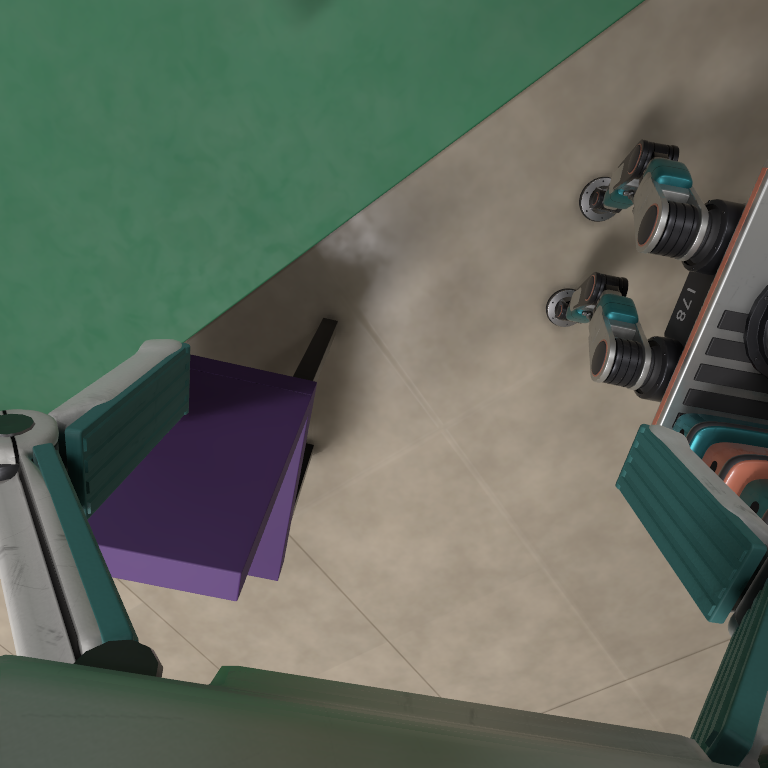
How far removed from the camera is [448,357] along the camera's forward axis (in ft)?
4.571

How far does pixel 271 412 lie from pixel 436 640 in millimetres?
1330

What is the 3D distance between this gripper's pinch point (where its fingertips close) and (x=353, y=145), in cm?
38.2

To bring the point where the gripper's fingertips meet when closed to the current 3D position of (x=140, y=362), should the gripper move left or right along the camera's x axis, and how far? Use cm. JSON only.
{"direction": "left", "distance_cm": 7.6}

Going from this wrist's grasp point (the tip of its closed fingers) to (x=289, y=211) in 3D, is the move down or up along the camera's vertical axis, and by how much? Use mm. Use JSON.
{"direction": "up", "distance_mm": 175}

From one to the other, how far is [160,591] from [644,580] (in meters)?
1.582

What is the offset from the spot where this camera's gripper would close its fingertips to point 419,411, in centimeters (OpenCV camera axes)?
(9.0, 6.6, 128.8)

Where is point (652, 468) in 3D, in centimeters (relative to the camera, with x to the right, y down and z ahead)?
(8.1, 2.5, 15.8)

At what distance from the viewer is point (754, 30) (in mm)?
1083

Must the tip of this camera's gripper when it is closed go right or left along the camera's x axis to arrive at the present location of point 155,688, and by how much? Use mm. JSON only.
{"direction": "left", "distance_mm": 29}

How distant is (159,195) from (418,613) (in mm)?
1609

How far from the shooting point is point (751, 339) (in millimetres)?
762

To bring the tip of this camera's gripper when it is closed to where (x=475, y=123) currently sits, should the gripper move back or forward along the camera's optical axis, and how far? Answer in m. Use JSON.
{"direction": "forward", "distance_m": 0.294}

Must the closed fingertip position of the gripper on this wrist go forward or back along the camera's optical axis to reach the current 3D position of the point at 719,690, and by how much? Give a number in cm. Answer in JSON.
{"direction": "back", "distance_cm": 8.1}

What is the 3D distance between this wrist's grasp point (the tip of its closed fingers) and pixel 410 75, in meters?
0.395

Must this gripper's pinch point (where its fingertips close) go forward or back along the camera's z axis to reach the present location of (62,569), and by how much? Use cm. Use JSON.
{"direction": "back", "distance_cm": 9.3}

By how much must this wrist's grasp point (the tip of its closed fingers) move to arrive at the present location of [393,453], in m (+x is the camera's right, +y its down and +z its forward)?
(0.018, 0.190, 1.345)

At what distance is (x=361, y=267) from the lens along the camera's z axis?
1308mm

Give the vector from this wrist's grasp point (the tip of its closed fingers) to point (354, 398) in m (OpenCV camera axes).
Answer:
(-0.091, 0.030, 1.280)

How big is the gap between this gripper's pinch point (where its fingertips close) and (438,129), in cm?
38.3
